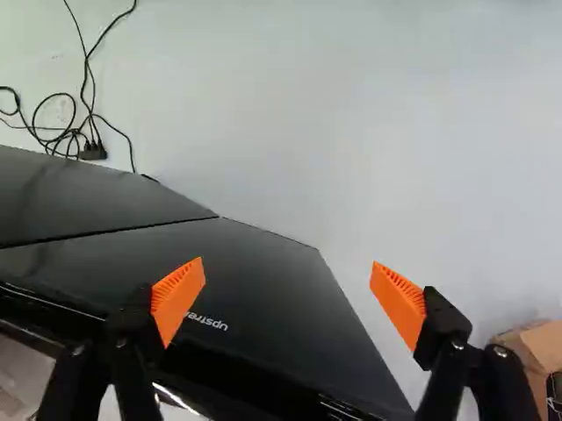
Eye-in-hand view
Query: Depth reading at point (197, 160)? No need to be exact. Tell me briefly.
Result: Approximately 963 mm.
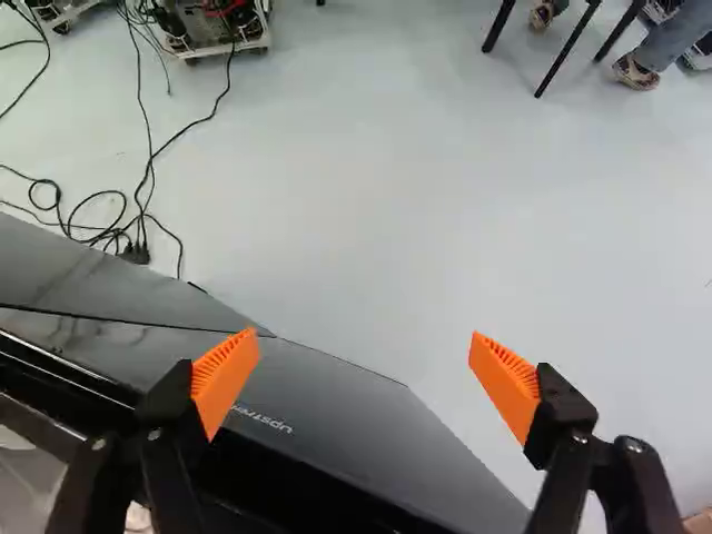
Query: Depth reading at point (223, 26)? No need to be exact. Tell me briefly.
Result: Approximately 1131 mm.
